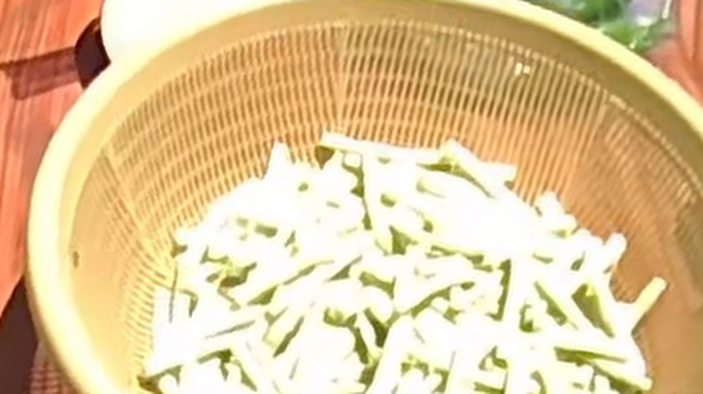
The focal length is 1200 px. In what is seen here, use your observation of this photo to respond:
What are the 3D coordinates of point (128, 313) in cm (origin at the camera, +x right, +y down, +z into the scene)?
(-11.1, 5.8, 58.9)

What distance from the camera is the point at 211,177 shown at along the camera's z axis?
0.645 metres

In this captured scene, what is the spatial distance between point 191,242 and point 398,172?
0.123 m

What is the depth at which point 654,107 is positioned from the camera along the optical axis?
58.5cm

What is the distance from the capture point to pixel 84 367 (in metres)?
0.473

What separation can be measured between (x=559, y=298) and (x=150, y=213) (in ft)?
0.697

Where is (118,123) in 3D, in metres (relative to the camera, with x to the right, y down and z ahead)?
(-0.112, -0.035, 0.572)

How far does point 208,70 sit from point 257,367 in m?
0.155

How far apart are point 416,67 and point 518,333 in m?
0.178

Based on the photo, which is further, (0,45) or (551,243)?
(0,45)

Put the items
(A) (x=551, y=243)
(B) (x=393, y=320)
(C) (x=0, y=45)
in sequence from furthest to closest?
(C) (x=0, y=45) > (A) (x=551, y=243) > (B) (x=393, y=320)

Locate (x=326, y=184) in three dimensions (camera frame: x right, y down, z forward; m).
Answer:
(-0.014, -0.007, 0.661)

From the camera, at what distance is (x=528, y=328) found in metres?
0.586

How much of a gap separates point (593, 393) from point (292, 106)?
22.1 cm

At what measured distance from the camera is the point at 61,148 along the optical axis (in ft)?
1.781

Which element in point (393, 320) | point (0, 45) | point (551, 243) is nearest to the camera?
point (393, 320)

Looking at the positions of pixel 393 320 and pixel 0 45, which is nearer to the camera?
pixel 393 320

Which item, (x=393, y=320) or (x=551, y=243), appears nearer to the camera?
(x=393, y=320)

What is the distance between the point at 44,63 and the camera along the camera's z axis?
2.476 feet

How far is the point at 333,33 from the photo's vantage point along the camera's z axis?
0.652 m

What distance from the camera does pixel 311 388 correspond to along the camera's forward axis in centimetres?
56.1

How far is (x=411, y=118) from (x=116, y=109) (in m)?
0.188

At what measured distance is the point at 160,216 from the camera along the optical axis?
2.057ft
